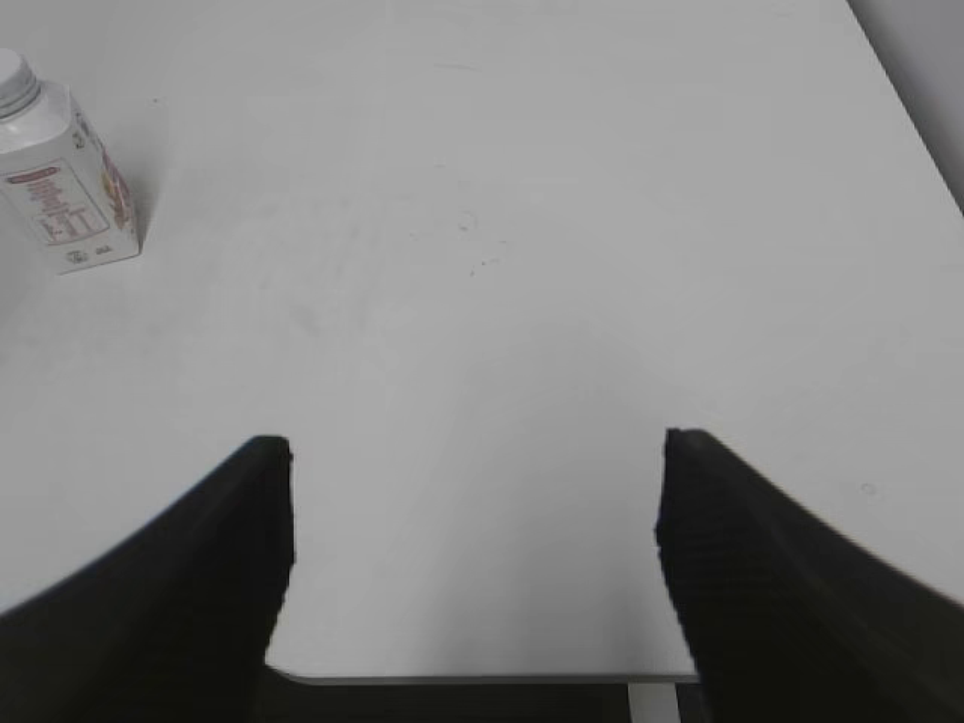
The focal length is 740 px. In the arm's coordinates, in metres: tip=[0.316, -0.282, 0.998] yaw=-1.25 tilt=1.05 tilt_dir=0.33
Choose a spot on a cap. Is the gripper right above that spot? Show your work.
Cap: at (17, 80)
Going straight down, the gripper lands at: (484, 720)
Gap right in the image: about -0.225 m
Gap up in the image: about 0.272 m
Image right, in the arm's axes = (cos(yaw), sin(yaw)) = (cos(-1.25), sin(-1.25)) = (0.315, -0.949)
Image up, in the arm's axes = (-sin(yaw), cos(yaw)) = (0.949, 0.315)
Move = gap right * image right + gap up * image up = -0.225 * (0.315, -0.949) + 0.272 * (0.949, 0.315) = (0.187, 0.299) m
New position = tip + move = (0.316, -0.282) + (0.187, 0.299) = (0.503, 0.017) m
Distance to move = sqrt(0.187^2 + 0.299^2) = 0.353 m
Lined up (within 0.02 m)? 0.353 >= 0.02, so no
